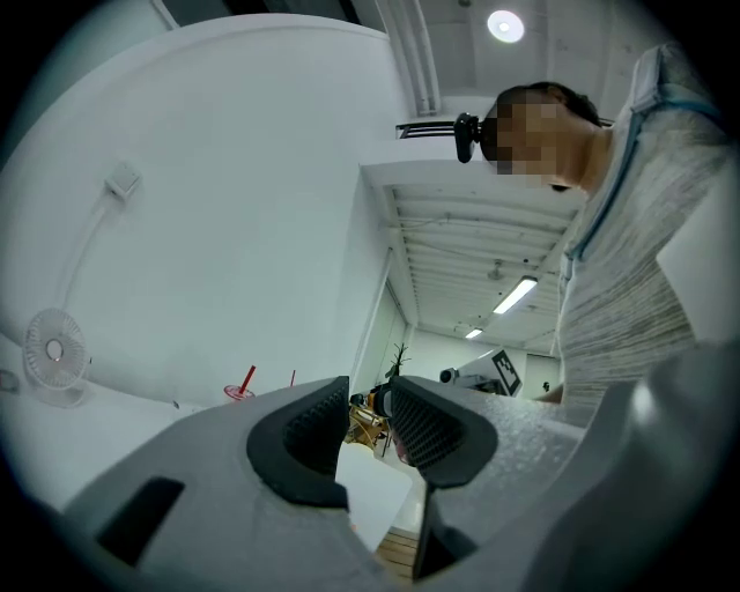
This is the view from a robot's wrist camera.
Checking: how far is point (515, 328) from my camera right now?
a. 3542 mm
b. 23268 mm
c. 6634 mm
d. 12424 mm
a.
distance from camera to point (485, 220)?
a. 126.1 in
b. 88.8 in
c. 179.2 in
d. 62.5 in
d.
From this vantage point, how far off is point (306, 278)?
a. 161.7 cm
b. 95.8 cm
b.
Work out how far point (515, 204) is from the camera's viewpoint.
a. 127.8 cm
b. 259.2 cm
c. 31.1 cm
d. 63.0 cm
a.
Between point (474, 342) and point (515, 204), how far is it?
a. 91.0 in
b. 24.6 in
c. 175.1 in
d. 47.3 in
c.
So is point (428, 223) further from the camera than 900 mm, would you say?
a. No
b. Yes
b.
